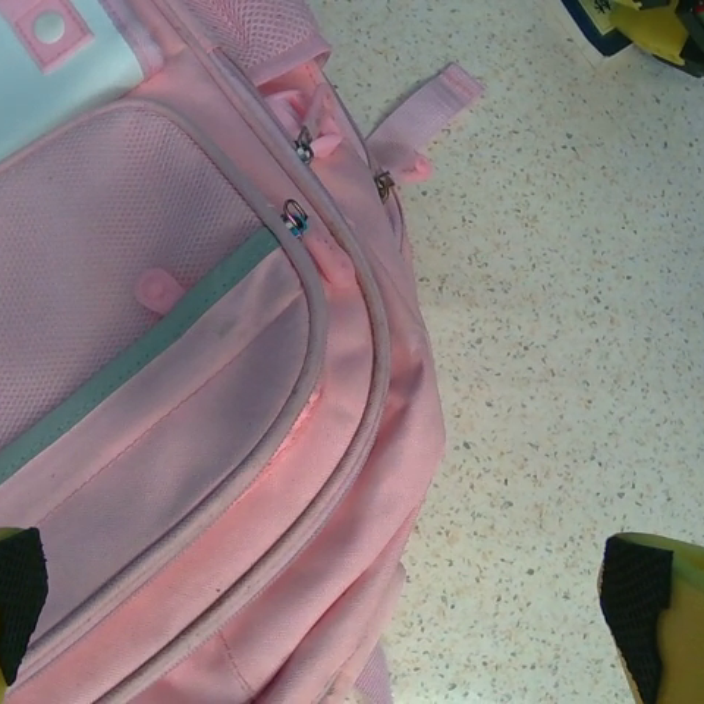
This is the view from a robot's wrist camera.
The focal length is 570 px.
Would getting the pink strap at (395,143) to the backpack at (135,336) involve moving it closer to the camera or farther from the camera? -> Closer
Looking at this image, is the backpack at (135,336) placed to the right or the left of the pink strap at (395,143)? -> Left
